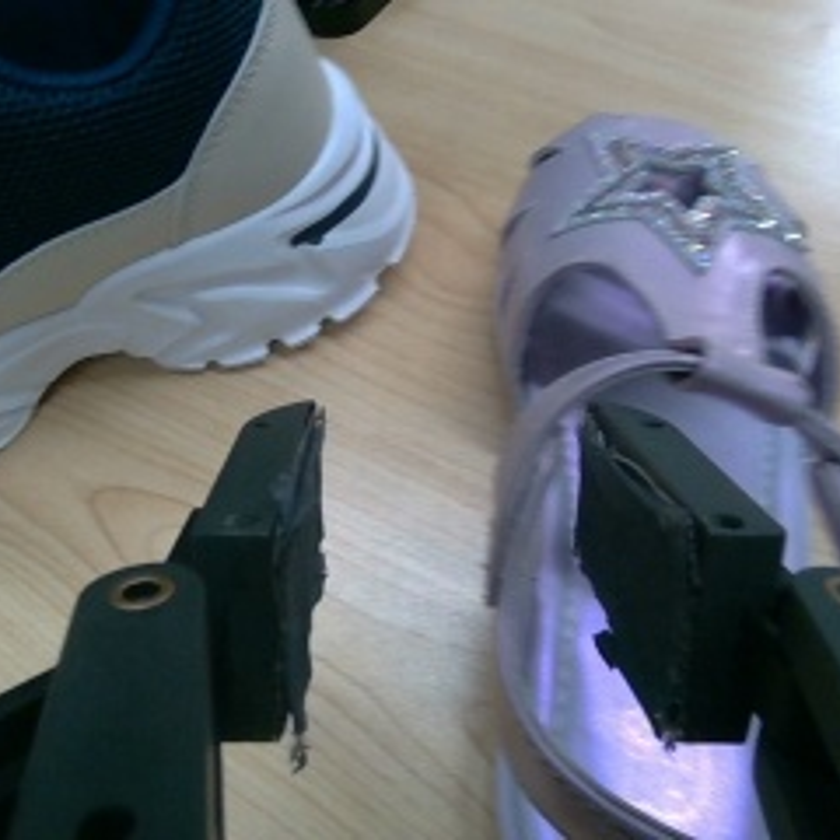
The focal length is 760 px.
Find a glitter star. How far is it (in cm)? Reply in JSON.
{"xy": [680, 187], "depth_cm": 14.9}
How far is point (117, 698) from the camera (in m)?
0.056
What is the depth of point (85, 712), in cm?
5.5
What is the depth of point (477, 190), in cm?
22.5
